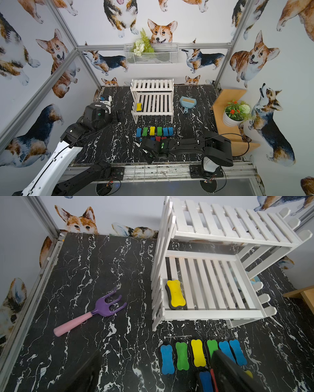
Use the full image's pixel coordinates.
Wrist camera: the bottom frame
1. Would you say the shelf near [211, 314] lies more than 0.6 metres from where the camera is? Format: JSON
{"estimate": false}
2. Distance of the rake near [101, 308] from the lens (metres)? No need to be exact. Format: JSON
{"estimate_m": 0.39}
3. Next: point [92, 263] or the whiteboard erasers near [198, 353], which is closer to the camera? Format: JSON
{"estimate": "whiteboard erasers near [198, 353]"}
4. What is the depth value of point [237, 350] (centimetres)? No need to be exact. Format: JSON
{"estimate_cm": 39}
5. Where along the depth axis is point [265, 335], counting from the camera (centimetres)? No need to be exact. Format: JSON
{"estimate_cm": 45}
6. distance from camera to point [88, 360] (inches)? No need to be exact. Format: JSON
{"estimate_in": 3}
